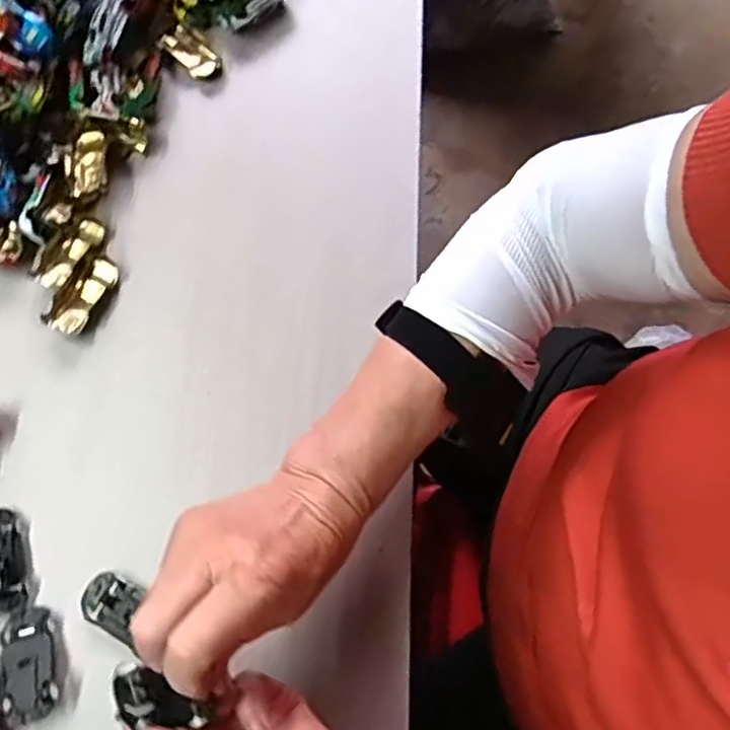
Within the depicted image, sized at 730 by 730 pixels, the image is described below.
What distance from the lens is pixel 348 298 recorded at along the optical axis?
1.756 ft

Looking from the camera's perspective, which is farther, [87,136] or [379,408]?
[87,136]

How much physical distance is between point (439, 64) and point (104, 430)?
3.937 feet

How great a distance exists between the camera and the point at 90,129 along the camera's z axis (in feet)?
1.651

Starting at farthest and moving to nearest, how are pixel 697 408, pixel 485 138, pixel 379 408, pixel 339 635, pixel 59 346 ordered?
pixel 485 138
pixel 59 346
pixel 339 635
pixel 379 408
pixel 697 408

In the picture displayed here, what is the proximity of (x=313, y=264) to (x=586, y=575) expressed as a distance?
317 millimetres

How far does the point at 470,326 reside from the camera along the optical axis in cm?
35.2

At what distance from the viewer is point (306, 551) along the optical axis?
314 mm

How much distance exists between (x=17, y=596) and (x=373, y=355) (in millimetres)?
270

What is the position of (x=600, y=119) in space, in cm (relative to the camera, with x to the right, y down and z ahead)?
(52.6, -54.9, 148.1)

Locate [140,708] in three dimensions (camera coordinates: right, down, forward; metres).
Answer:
(-0.107, 0.164, 0.317)

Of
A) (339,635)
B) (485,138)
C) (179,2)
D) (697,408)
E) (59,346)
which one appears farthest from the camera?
(485,138)

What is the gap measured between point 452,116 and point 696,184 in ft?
4.041

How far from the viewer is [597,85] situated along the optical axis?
1.458 m

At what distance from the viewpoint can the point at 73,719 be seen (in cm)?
39.8

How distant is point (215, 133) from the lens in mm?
529

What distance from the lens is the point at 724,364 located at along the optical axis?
0.276 metres

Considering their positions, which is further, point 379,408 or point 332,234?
point 332,234

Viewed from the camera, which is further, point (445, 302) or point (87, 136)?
point (87, 136)

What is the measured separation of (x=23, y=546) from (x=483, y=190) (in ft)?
3.829

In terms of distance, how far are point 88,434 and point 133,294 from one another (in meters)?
0.104

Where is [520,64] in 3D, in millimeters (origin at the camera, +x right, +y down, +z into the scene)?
(332, -642, 1417)

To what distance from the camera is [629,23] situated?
4.821ft
